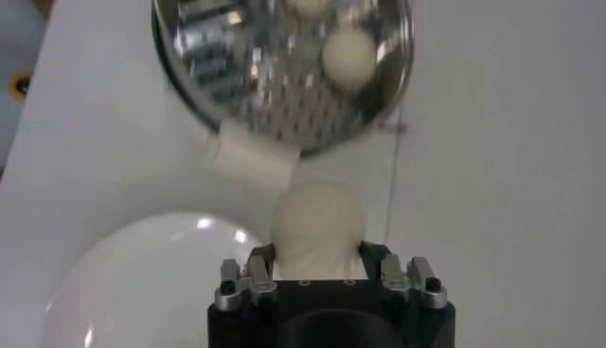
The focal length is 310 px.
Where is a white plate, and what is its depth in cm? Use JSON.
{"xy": [142, 266], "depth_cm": 43.1}
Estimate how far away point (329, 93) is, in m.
0.41
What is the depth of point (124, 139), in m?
0.44
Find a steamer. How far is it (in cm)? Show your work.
Pixel: (245, 85)
Edge pixels: (169, 78), (409, 78)
Size in pixels = 409 - 169 = 240 px
Actual size ≈ 28.0 cm
Distance = focal length · actual size / size in pixels = 310 · 28.0 / 240 = 36.2 cm
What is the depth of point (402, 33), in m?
0.38
